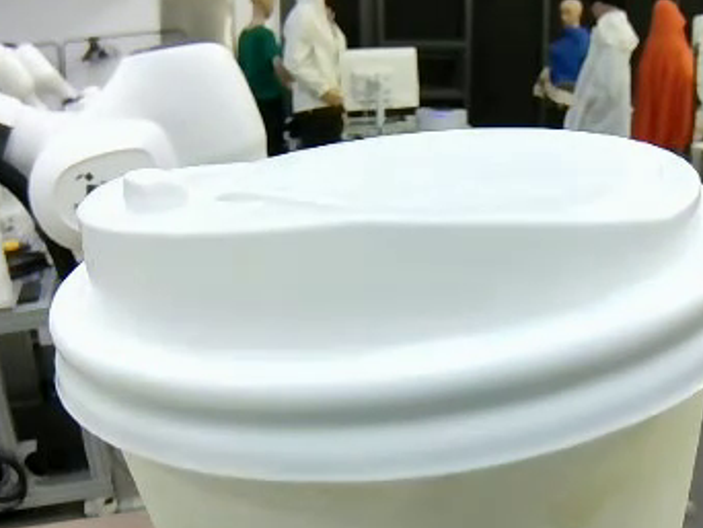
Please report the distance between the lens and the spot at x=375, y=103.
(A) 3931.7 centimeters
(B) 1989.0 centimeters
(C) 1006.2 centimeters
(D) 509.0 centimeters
D
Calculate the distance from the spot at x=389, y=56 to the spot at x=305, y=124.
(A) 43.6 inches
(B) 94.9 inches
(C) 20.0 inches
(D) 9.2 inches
A
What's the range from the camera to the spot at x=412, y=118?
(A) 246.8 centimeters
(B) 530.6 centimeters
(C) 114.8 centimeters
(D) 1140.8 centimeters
B
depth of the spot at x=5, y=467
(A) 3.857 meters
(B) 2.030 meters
B
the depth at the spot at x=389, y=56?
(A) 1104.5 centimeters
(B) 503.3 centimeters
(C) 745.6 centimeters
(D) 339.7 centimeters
B
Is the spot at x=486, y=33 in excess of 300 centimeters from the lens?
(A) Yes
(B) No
A
